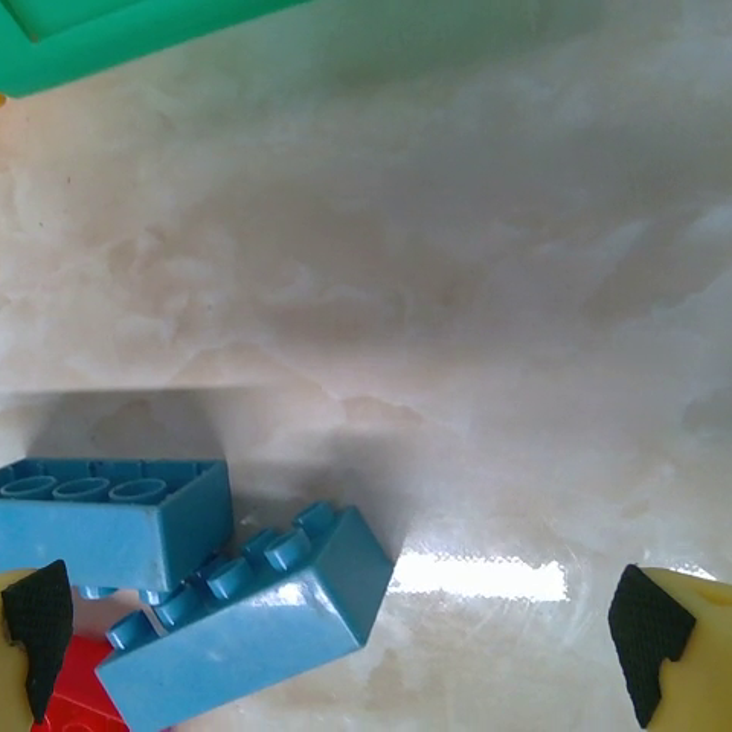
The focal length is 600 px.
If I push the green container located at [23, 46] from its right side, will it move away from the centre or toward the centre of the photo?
Away from the centre.
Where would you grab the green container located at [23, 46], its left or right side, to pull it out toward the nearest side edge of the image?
Left.
